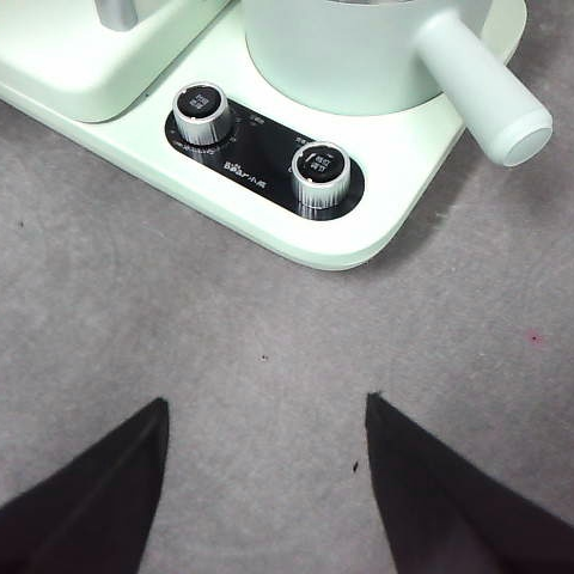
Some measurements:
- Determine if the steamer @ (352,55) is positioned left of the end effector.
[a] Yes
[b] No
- b
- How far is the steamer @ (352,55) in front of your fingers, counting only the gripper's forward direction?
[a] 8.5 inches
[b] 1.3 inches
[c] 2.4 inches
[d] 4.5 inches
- a
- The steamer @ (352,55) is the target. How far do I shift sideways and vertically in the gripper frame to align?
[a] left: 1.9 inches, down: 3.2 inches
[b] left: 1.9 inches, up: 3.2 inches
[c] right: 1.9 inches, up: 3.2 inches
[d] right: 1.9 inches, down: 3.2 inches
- c
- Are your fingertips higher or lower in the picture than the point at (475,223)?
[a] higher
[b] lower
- b
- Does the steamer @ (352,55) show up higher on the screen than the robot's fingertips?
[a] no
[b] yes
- b
